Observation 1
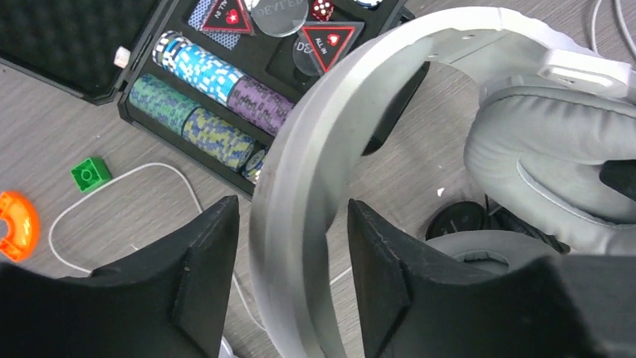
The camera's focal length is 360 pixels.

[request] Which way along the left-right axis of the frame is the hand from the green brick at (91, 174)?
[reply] right
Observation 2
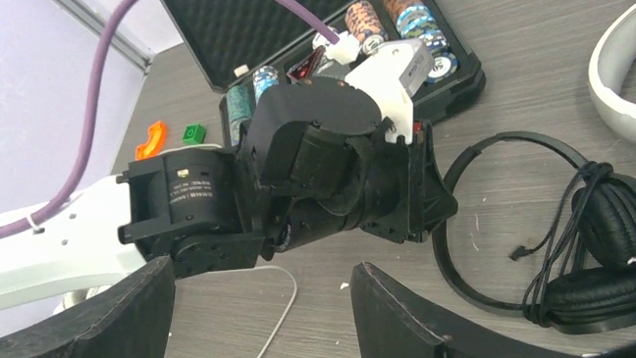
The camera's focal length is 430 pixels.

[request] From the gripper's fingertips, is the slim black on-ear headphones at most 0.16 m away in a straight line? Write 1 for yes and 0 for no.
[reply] 0
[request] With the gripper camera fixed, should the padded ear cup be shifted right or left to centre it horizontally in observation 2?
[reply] left
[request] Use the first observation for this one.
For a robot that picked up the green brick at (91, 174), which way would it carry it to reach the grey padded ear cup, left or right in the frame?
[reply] right
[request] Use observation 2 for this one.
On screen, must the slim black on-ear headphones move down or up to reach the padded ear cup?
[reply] up
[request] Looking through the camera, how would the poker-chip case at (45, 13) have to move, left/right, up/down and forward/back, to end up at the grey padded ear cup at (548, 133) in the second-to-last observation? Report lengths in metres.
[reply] 0.342 m to the right / 0.130 m down / 0.200 m back
